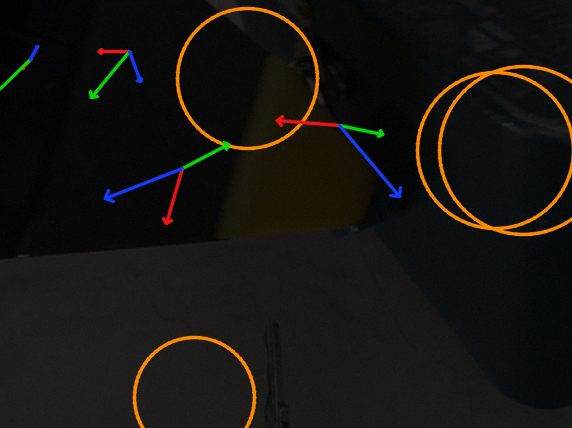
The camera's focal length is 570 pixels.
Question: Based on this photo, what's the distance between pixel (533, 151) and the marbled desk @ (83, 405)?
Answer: 21.3 centimeters.

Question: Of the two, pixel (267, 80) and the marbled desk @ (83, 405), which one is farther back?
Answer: The marbled desk @ (83, 405).

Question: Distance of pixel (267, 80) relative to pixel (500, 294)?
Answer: 6.0 centimeters.

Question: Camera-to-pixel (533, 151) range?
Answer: 7.0 centimeters.

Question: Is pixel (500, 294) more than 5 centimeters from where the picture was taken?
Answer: Yep.

